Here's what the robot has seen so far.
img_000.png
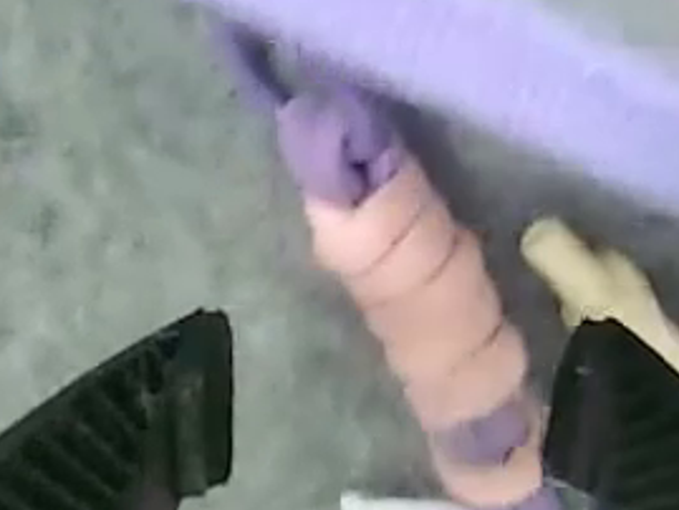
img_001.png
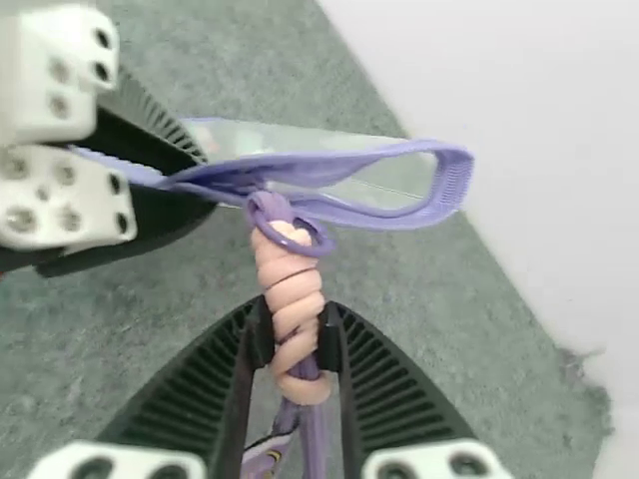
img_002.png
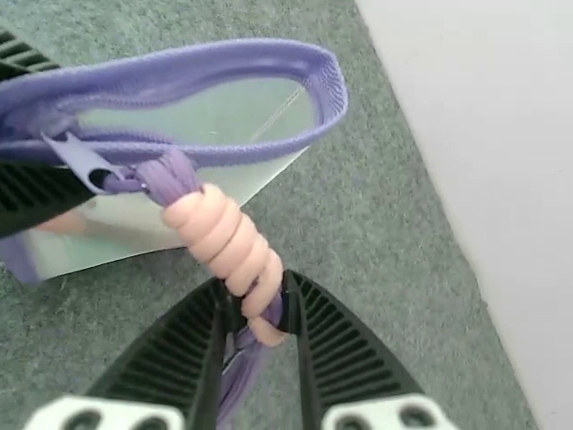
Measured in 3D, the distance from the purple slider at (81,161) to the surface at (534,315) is 49.5 centimeters.
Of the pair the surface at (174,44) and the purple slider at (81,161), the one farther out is the surface at (174,44).
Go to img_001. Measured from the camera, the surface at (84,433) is 25.0 centimeters away.
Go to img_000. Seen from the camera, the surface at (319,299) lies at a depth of 14.8 centimeters.
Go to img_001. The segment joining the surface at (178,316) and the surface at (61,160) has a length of 20.8 centimeters.
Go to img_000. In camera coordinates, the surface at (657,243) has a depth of 14.4 centimeters.
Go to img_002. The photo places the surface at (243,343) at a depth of 12.0 centimeters.
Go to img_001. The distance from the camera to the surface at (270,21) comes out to 41.8 centimeters.
